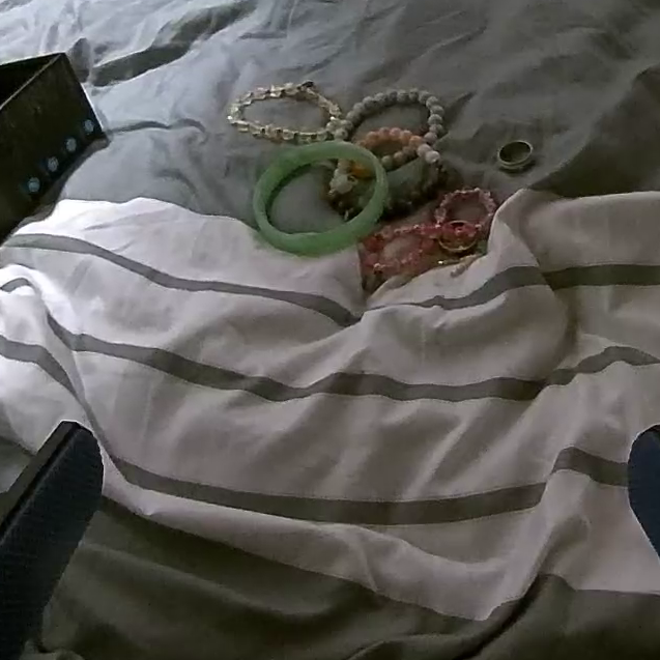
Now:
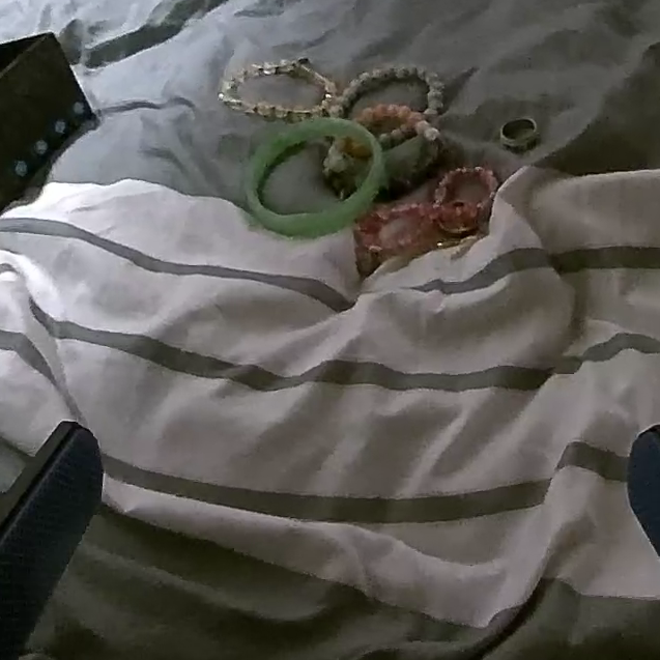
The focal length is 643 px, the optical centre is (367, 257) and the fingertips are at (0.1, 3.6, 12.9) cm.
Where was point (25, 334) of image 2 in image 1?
[44, 346]
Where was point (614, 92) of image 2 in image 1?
[606, 117]
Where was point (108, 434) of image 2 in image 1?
[124, 442]
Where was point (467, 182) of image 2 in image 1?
[466, 203]
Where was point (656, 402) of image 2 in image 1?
[644, 411]
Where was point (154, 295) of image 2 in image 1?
[167, 310]
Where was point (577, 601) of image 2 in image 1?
[571, 595]
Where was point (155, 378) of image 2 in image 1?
[170, 389]
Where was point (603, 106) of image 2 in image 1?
[595, 130]
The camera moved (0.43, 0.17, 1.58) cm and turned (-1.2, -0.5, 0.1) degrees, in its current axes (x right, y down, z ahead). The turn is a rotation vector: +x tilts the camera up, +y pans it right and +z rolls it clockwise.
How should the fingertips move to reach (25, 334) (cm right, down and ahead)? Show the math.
Same point in image 1: (44, 346)
Lens distortion: too large to triangulate
Depth ≈ 25.2 cm
Right of the camera ≈ -15.0 cm
Down from the camera ≈ 3.4 cm
From the fingertips = (right, down, depth) - fingertips = (-15.0, 3.4, 25.2) - (0.1, 3.6, 12.9) = (-15.1, -0.2, 12.3) cm
Would closing now pinch that exact spot? no
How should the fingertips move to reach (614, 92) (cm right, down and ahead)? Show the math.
Same point in image 1: (606, 117)
Lens distortion: too large to triangulate
Depth ≈ 30.3 cm
Right of the camera ≈ 12.6 cm
Down from the camera ≈ -8.4 cm
From the fingertips = (right, down, depth) - fingertips = (12.6, -8.4, 30.3) - (0.1, 3.6, 12.9) = (12.5, -12.0, 17.4) cm
Would closing now pinch that exact spot? no
